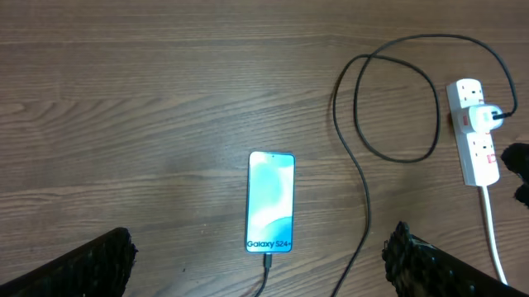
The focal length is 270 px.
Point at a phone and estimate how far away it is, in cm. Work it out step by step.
Pixel: (273, 165)
Edges: (268, 252), (272, 152)
Size in pixels = sqrt((272 - 268)**2 + (252 - 152)**2) = 100 px
Real size ~ 15.8 cm
Distance from the camera = focal length * real size / size in pixels = 270 * 15.8 / 100 = 42.7 cm
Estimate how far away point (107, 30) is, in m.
0.410
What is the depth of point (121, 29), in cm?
41.5
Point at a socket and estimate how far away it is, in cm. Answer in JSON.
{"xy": [480, 169], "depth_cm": 50.2}
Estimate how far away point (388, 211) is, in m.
0.482
